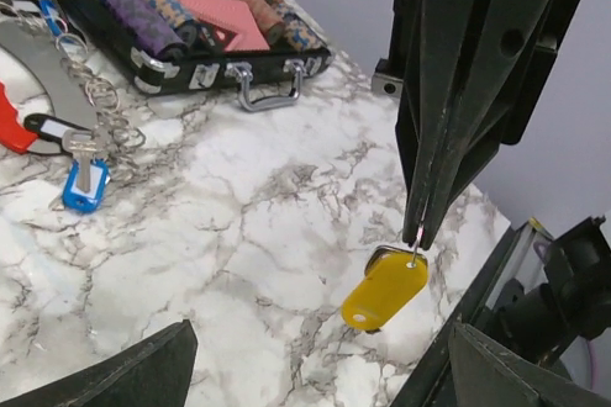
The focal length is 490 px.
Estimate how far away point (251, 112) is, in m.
0.49
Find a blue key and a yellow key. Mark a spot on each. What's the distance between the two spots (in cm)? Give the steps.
Blue key: pixel (85, 184), depth ≈ 32.0 cm
Yellow key: pixel (384, 291), depth ≈ 20.2 cm
Gap in the image plane ≈ 20.0 cm
Depth gap = 32.0 − 20.2 = 11.8 cm
Total distance = √(gap in the image plane² + depth gap²) = √(20.0² + 11.8²) = 23.2 cm
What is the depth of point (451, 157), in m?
0.18
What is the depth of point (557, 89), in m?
0.68
